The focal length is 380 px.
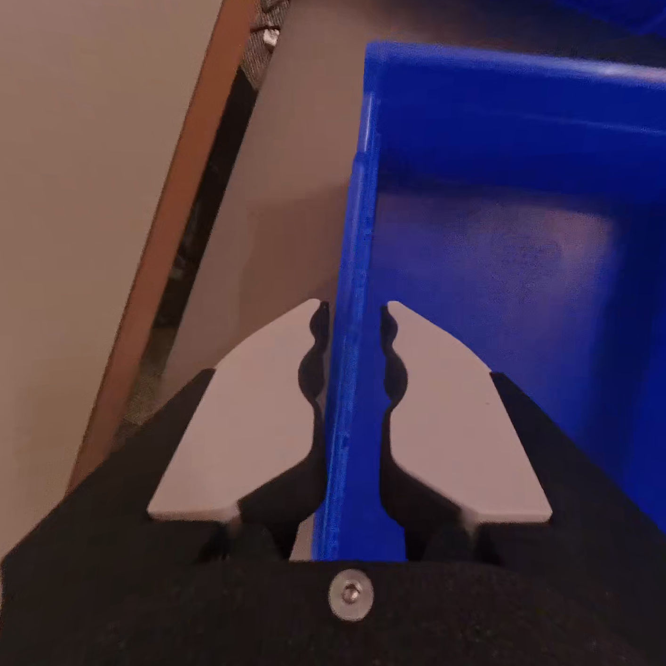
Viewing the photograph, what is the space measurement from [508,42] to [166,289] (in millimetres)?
244

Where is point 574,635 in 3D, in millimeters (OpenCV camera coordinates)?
(29, 37, 44)

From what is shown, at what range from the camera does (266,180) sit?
222 mm

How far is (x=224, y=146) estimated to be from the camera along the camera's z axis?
8.81 inches

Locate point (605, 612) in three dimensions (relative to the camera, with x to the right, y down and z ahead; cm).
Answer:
(3.7, 3.8, 4.9)

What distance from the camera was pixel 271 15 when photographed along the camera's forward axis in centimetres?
22.3

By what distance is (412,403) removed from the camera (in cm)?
8.3

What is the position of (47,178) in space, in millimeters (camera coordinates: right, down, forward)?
(-117, -64, 166)

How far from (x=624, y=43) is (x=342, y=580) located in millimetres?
294

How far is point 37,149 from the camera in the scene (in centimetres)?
16.4

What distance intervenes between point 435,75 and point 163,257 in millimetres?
139

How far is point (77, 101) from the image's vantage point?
0.527ft

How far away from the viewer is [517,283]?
21.7 centimetres

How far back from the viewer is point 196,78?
157 mm

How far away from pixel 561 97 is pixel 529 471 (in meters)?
0.129

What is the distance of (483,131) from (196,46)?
0.120m

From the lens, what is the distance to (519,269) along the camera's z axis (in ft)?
0.708

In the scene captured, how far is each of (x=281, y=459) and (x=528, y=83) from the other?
137 mm
